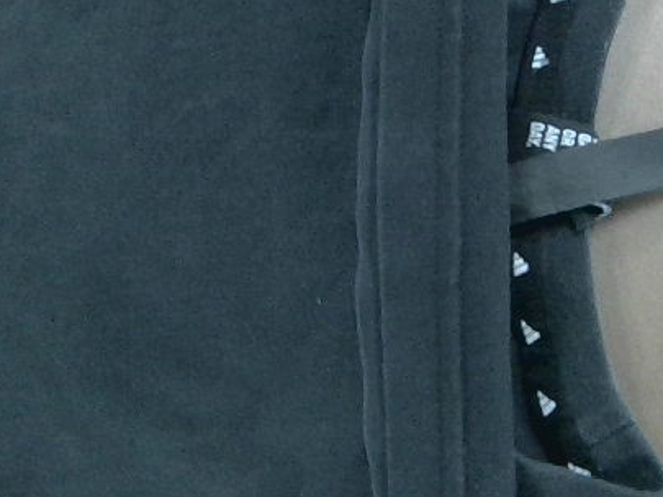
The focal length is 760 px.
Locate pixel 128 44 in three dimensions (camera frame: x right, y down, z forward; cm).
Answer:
(-6.1, -6.2, 23.2)

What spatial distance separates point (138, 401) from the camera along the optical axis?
0.228 meters

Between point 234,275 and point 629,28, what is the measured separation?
0.438ft

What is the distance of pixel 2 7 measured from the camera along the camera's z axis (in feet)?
0.792

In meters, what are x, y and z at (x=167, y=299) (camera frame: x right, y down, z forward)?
(-0.047, 0.015, 0.227)

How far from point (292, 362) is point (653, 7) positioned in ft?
0.473

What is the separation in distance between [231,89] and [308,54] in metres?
0.025

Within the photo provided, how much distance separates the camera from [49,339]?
0.235m

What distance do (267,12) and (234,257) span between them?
0.073 metres

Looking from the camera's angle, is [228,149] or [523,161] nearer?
[523,161]

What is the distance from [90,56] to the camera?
23.4 centimetres

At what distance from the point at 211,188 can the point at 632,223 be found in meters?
0.121

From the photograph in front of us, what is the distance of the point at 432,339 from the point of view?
0.652 ft

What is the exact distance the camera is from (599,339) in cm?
20.0

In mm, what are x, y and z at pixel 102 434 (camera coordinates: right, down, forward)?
(-65, 53, 230)

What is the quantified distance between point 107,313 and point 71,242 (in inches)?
0.94

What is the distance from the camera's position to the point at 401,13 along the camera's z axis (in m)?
0.201

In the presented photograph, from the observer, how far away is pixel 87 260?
0.233m

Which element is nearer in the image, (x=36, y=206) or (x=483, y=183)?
(x=483, y=183)

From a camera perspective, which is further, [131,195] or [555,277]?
[131,195]

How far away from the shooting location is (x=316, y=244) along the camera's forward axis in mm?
217
